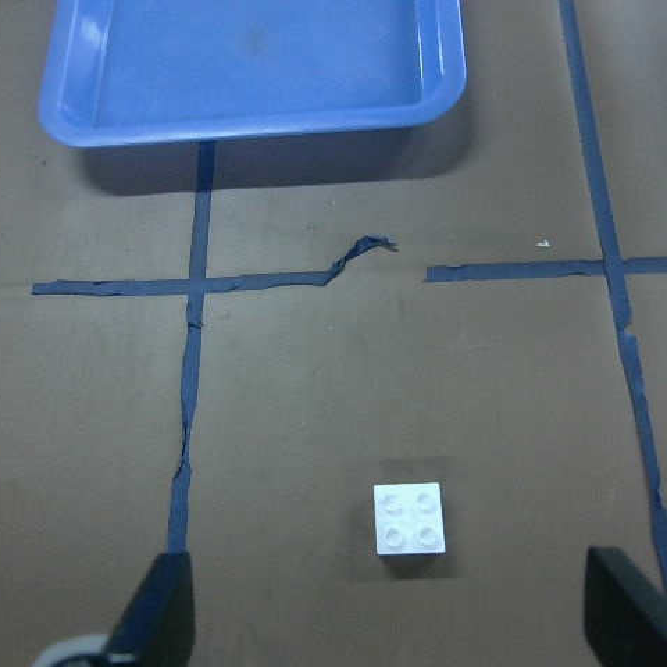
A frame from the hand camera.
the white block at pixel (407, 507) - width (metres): 0.032
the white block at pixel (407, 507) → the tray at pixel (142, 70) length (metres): 0.339
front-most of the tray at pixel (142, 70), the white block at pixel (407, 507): white block
